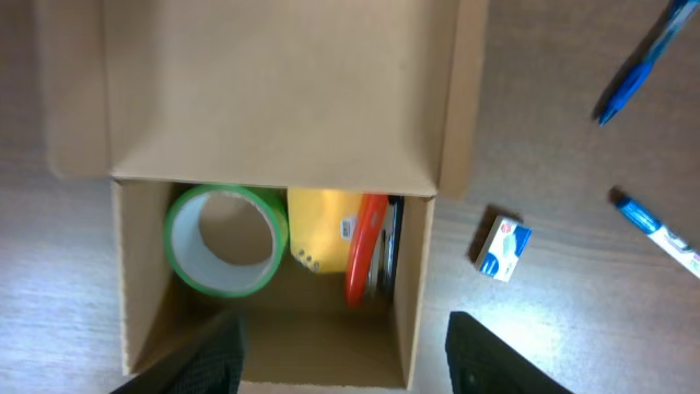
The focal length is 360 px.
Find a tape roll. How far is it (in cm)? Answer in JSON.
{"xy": [224, 279], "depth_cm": 28.5}
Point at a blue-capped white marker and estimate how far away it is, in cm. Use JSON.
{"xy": [648, 223], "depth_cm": 30.7}
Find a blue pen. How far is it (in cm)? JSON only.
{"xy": [669, 33], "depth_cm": 28.4}
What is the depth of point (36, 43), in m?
0.286
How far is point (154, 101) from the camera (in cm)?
20.0
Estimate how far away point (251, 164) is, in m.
0.208
